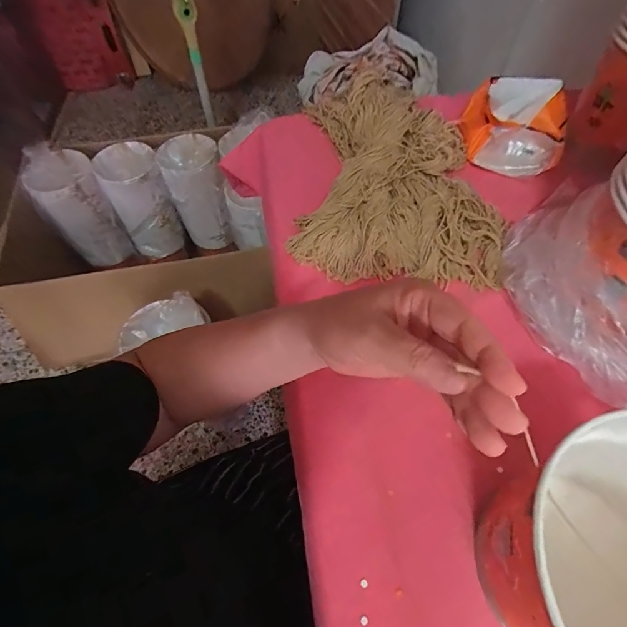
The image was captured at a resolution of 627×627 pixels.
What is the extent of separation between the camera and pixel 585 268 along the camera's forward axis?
0.338 m

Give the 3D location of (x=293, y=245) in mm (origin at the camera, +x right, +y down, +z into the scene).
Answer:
(-24, -80, 439)

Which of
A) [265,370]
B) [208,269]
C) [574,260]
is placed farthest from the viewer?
[208,269]

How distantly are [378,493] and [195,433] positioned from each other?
86.9 centimetres

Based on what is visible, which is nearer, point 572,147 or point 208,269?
point 572,147

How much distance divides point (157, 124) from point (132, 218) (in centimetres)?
123.4

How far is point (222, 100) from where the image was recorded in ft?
6.669

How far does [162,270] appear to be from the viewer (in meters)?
0.839

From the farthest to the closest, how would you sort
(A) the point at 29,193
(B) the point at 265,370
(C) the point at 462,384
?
(A) the point at 29,193 → (B) the point at 265,370 → (C) the point at 462,384

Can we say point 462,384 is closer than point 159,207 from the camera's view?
Yes

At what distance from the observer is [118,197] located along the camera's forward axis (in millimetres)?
1022

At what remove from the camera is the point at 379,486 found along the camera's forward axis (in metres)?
0.322

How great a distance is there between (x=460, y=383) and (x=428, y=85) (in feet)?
3.634

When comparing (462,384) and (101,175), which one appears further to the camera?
(101,175)

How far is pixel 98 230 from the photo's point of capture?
1104 mm

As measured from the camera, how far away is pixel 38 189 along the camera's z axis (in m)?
0.957

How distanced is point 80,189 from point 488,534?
3.729 feet

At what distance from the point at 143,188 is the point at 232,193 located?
11.48 inches

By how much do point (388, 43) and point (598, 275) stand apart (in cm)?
100.4

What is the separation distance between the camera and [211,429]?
1080mm

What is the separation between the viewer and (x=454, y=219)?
41.6 centimetres

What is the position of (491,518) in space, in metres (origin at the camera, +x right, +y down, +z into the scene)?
(0.141, 0.161, 0.294)

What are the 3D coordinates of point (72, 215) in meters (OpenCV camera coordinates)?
(-0.674, -0.273, 1.042)
